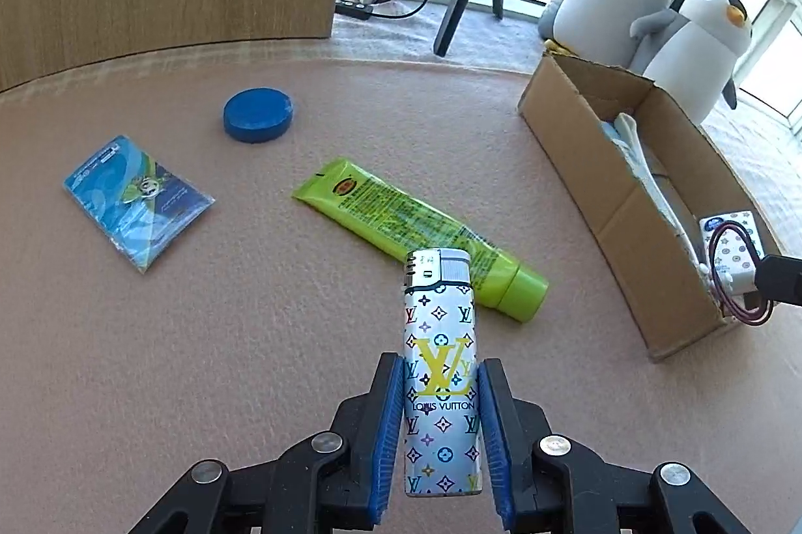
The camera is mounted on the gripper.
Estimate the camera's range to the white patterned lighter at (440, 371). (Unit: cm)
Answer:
11.5 centimetres.
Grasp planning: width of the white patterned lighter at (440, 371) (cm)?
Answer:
2.1 centimetres.
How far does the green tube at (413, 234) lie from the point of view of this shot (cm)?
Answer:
22.0 centimetres.
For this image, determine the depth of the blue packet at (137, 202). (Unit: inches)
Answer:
7.1 inches.
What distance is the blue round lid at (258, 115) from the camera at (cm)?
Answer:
23.7 centimetres.
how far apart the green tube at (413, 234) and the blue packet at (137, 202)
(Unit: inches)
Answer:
6.5 inches.
